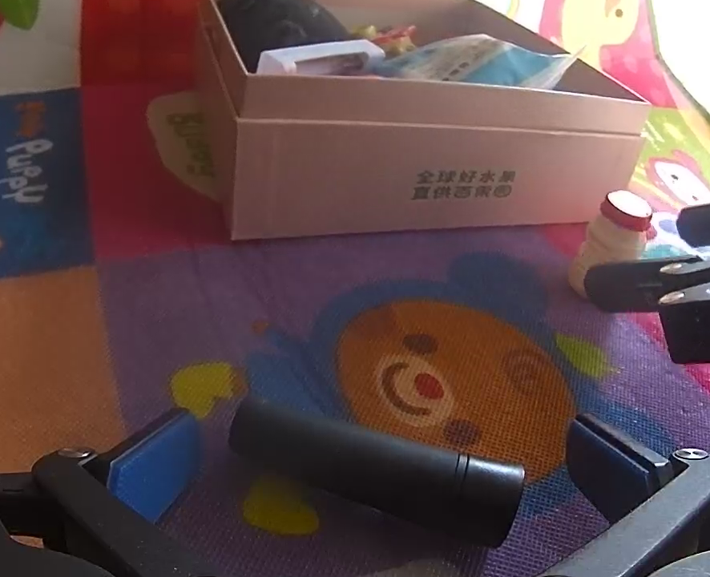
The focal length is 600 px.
Distance (the surface at (223, 5), the surface at (102, 245)): 166mm.
the surface at (351, 344) z distance from camera: 199mm.
greater camera distance (the surface at (538, 249), the surface at (151, 26)): The surface at (151, 26).
closer one (the surface at (272, 102), the surface at (155, 203)): The surface at (272, 102).
the surface at (102, 245) distance to camera: 220mm.
the surface at (223, 5) z-depth: 303mm.
